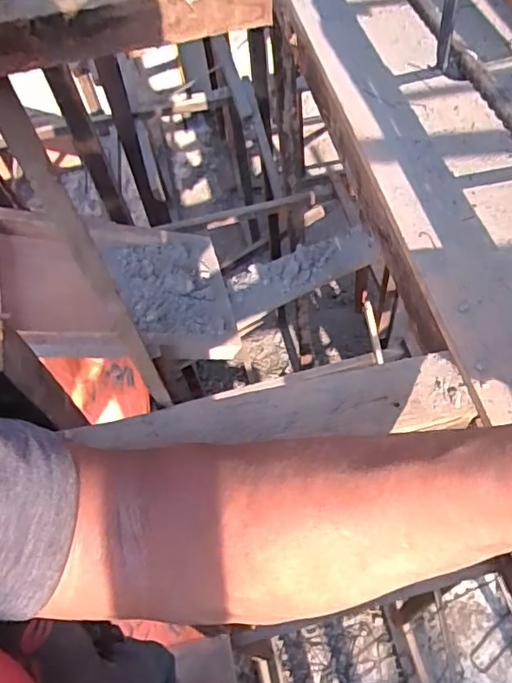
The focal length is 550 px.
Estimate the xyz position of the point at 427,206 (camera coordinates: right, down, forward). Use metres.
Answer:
(0.130, -0.102, 0.406)

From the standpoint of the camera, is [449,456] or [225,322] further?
[225,322]

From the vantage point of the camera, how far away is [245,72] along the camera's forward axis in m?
2.441

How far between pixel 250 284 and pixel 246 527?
1.522 metres

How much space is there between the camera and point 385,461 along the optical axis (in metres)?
0.219

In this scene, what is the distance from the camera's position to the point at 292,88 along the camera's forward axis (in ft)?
5.762

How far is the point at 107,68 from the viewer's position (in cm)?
222.6

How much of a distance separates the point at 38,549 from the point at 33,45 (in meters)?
0.595

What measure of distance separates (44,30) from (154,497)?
1.900ft

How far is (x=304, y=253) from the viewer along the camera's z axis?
178.3 cm

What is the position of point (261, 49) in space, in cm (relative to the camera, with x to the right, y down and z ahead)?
(3.5, -118.6, 228.3)

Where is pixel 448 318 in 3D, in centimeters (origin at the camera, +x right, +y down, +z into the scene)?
(12.8, -1.5, 35.3)

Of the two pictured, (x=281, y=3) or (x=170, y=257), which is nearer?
(x=281, y=3)

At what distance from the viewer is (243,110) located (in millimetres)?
2505

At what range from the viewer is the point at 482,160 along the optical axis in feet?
1.385

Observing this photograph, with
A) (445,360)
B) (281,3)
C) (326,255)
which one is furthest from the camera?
(326,255)

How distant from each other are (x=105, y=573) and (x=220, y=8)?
64.4 centimetres

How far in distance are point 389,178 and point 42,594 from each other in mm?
355

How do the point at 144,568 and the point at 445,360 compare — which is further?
the point at 445,360

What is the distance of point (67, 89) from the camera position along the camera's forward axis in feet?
5.000

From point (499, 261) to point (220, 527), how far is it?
0.263m

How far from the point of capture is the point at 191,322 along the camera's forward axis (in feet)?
5.062

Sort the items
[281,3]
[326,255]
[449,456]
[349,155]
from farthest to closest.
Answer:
[326,255], [281,3], [349,155], [449,456]
